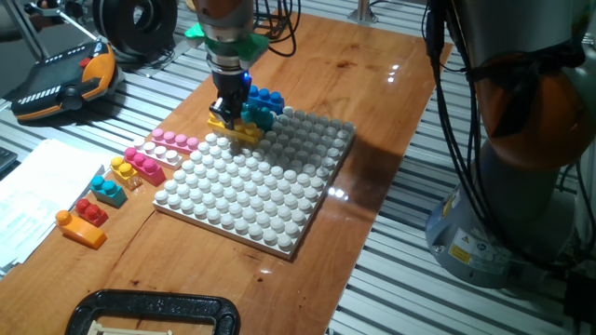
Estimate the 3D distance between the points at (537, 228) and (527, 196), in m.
0.058
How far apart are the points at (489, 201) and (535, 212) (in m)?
0.066
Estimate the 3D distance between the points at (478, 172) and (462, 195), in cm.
4.6
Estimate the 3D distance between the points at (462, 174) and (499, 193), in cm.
7.0
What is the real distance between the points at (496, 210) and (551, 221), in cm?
9.2
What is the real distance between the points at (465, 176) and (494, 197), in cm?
6.0
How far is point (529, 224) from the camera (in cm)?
65.7
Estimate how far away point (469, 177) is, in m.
0.695
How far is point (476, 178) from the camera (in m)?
0.685
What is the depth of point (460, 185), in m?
0.709
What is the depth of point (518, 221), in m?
0.654
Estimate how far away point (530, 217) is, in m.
0.651
